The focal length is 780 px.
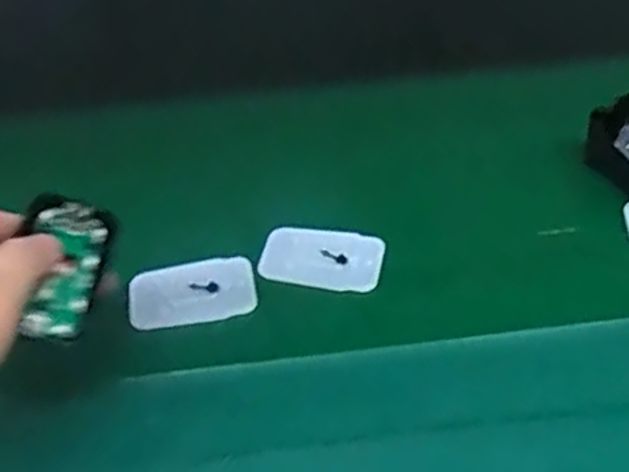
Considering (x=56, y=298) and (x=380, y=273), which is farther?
(x=380, y=273)

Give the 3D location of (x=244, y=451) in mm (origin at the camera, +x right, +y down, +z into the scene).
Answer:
(-32, 100, 363)

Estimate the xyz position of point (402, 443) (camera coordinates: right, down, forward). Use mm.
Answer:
(41, 97, 364)

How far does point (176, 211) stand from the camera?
61.0 cm

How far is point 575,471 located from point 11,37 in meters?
0.789

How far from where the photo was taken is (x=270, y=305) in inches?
17.32

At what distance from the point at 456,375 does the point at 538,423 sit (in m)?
0.044

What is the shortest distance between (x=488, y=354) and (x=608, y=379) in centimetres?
5.8

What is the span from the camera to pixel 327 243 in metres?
0.467

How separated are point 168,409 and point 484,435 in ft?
0.497

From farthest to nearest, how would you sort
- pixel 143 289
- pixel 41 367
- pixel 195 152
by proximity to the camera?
1. pixel 195 152
2. pixel 143 289
3. pixel 41 367

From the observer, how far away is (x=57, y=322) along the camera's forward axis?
0.346 metres

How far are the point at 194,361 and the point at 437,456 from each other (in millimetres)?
136

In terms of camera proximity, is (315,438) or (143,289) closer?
(315,438)

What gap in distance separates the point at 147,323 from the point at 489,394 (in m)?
0.184

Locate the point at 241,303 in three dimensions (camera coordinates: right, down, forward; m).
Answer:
(-0.041, 0.038, 0.440)

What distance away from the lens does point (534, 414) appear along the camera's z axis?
1.212ft

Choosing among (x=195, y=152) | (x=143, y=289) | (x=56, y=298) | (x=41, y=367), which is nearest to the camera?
(x=56, y=298)

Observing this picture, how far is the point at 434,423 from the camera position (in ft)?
1.211

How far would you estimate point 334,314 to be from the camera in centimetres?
43.4

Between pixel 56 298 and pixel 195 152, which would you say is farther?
pixel 195 152

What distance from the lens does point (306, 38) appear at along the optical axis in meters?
0.941

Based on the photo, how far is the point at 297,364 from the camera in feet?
1.300
